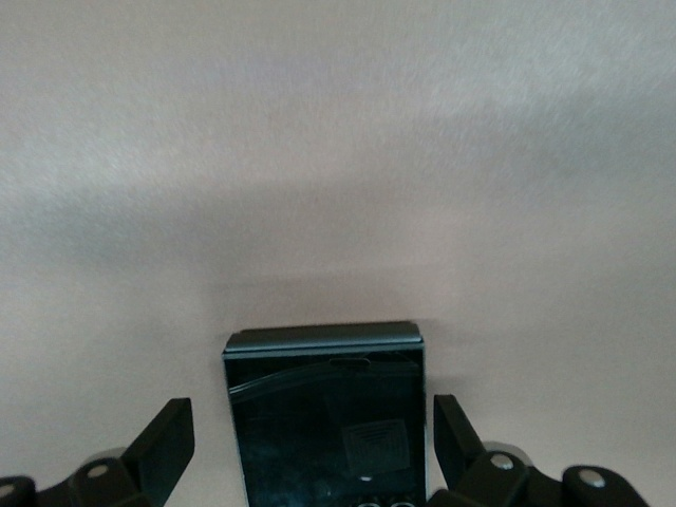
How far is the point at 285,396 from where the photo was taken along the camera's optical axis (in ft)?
0.49

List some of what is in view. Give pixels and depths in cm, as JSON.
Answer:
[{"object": "phone", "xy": [329, 423], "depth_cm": 15.1}]

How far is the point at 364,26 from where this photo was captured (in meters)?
0.13

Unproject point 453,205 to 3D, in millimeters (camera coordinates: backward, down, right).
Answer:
(-146, -18, 41)

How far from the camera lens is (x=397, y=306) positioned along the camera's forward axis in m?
0.16

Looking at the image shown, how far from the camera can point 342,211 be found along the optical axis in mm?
148

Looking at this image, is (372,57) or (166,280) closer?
(372,57)

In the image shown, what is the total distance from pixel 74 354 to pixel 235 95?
0.12 metres

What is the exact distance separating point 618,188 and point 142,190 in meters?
0.17

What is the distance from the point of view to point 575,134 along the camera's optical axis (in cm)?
13.9

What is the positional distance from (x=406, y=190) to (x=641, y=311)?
0.331 ft

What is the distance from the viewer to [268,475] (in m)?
0.16

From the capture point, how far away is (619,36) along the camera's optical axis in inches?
5.20

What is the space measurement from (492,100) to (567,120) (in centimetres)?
2.7

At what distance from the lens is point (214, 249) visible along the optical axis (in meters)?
0.15

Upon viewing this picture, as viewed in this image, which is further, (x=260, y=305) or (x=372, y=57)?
(x=260, y=305)

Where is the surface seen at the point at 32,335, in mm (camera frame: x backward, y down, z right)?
(-164, 32, -125)
